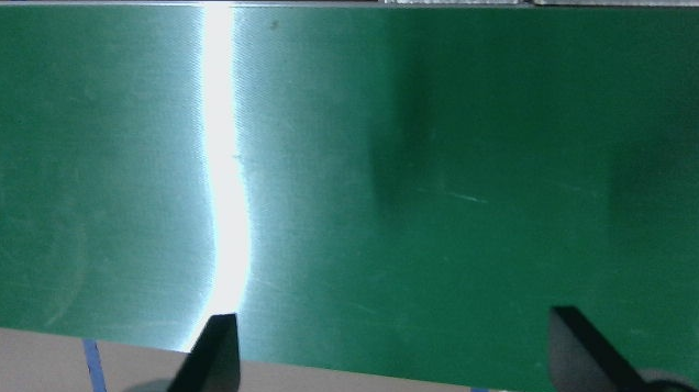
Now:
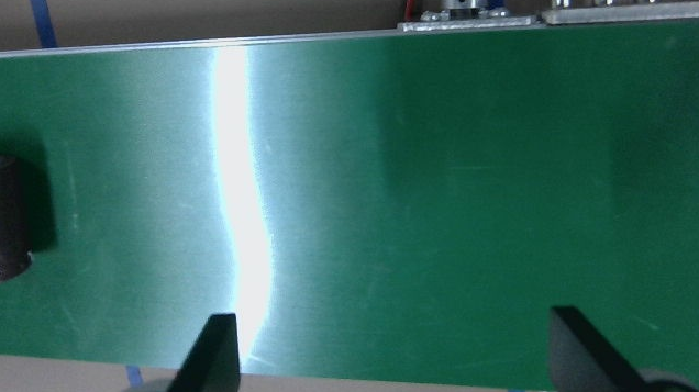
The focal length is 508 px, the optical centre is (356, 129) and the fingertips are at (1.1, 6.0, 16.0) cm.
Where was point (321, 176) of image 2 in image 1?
[307, 161]
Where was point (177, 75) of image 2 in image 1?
[166, 36]
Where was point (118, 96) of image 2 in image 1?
[103, 57]
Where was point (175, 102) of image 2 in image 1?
[163, 67]
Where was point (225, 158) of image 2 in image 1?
[212, 134]
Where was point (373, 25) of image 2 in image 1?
out of view
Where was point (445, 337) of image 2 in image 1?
[432, 335]
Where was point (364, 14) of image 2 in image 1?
out of view
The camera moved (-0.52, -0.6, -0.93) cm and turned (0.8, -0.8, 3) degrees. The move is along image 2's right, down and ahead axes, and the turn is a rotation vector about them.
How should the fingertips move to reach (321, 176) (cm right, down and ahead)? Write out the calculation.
Same point in image 1: (307, 161)
Lens distortion: small
With the camera's turn undone = (307, 161) rotated by (-0.8, 0.8, -3) degrees = (316, 170)
Parallax in y = 170 - 176 = -6 px, too small to triangulate
Depth by eye: about 20.5 cm
Right of the camera = (x - centre x) * depth / focal length = (321 - 356) * 20.5 / 508 = -1.4 cm
Down from the camera = (y - centre y) * depth / focal length = (176 - 129) * 20.5 / 508 = 1.9 cm
Offset = (right, down, depth) - fingertips = (-1.4, 1.9, 20.5) - (1.1, 6.0, 16.0) = (-2.5, -4.1, 4.5) cm
Would closing now pinch that exact spot? no
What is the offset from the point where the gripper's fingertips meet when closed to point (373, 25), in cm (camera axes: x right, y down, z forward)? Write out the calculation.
Same point in image 1: out of view, so can't triangulate
Depth by eye: about 25.1 cm
Right of the camera = (x - centre x) * depth / focal length = (373 - 356) * 25.1 / 508 = 0.8 cm
Down from the camera = (y - centre y) * depth / focal length = (25 - 129) * 25.1 / 508 = -5.1 cm
Offset = (right, down, depth) - fingertips = (0.8, -5.1, 25.1) - (1.1, 6.0, 16.0) = (-0.3, -11.1, 9.1) cm
Would closing now pinch that exact spot? no
